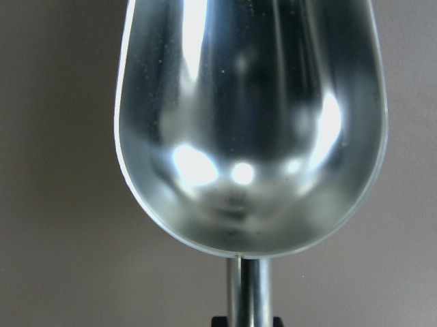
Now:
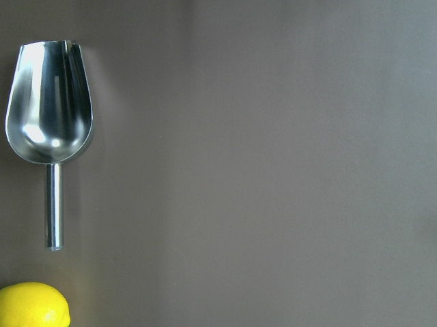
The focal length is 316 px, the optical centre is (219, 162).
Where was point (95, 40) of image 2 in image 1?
out of view
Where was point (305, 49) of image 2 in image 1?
out of view
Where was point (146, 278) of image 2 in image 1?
out of view
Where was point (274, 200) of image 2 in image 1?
out of view
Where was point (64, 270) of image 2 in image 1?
out of view
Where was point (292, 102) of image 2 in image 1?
out of view
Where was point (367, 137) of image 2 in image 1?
out of view
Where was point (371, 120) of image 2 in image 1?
out of view
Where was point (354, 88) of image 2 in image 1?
out of view
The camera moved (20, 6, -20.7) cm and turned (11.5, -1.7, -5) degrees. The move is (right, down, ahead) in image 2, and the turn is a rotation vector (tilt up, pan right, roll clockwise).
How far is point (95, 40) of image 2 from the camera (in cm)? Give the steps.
In image 1: out of view, so can't triangulate
Depth by eye ~ 37.4 cm
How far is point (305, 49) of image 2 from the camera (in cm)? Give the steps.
In image 1: out of view, so can't triangulate
Depth by eye ~ 36.8 cm
